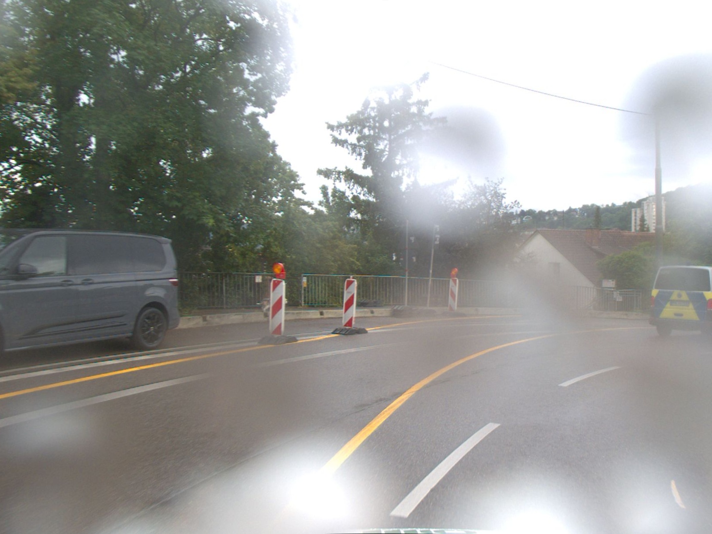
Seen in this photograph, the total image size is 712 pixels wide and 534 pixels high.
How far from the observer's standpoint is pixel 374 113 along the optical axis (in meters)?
36.1

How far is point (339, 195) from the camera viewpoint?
31.2 meters

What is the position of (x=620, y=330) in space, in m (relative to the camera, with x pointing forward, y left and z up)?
(20.74, -7.73, -1.78)

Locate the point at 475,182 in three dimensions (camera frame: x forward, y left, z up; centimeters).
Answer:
(2849, -478, 320)

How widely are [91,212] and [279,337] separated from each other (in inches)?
228

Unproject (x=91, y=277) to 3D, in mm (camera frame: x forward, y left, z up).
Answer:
(11105, 4025, -150)

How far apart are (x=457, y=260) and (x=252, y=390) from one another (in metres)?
19.1

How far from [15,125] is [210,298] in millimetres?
6366

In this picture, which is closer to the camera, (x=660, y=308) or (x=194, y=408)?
(x=194, y=408)

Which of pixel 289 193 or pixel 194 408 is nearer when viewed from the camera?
pixel 194 408

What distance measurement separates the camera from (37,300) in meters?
10.3

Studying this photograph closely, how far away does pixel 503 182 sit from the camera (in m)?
28.9

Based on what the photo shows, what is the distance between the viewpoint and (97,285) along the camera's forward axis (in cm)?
1125

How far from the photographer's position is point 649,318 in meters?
19.5

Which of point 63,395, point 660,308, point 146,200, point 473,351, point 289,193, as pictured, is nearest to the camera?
point 63,395

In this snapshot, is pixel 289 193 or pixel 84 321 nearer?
pixel 84 321

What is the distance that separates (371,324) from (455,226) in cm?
1000

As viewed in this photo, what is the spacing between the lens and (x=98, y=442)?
20.6 ft

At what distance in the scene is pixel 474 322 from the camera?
2045cm

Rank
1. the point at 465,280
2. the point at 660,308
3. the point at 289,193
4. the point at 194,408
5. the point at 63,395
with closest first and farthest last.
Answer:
the point at 194,408 < the point at 63,395 < the point at 660,308 < the point at 289,193 < the point at 465,280

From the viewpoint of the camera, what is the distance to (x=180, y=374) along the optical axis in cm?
1000

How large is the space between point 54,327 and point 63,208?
6566mm

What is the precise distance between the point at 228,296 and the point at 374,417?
13560 mm
